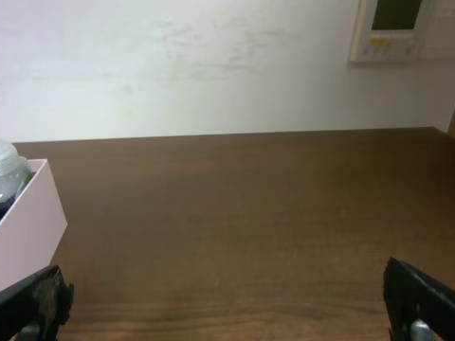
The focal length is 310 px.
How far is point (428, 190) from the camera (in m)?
0.450
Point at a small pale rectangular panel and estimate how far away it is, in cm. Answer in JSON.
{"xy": [399, 27], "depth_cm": 56.2}
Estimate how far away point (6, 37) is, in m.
0.516
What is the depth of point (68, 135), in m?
0.608
